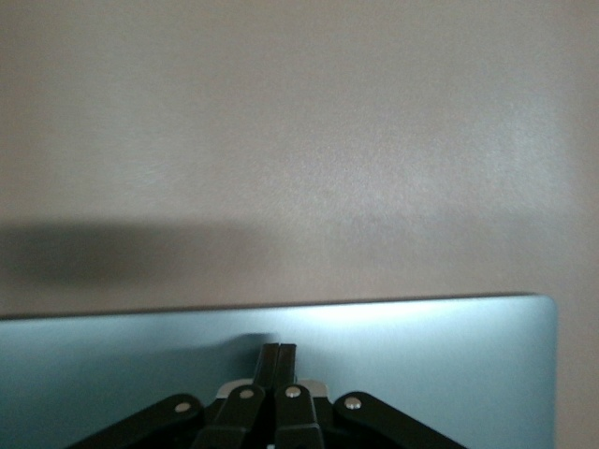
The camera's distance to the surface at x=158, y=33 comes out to 175 millimetres.
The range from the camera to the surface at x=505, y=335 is 208 millimetres.
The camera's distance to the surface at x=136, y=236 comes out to 176 millimetres.
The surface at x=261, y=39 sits 184 millimetres from the camera.
